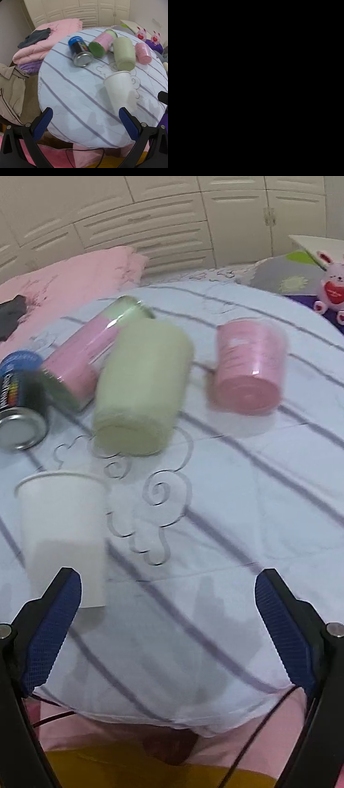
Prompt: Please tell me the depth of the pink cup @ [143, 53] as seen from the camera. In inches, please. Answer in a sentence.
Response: From the lens, the pink cup @ [143, 53] is about 8.1 inches away.

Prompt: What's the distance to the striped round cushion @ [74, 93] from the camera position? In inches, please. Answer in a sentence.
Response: Along the camera's viewing axis, the striped round cushion @ [74, 93] is 8.5 inches out.

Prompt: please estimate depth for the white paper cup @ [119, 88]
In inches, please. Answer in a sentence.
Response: From the lens, the white paper cup @ [119, 88] is about 6.0 inches away.

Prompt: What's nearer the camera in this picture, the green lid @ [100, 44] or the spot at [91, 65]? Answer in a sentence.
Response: Between the spot at [91, 65] and the green lid @ [100, 44], the nearer to the camera turns out to be the green lid @ [100, 44].

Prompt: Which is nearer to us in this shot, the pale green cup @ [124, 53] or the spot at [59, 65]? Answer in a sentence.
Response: Of the spot at [59, 65] and the pale green cup @ [124, 53], the one nearer the lens is the pale green cup @ [124, 53].

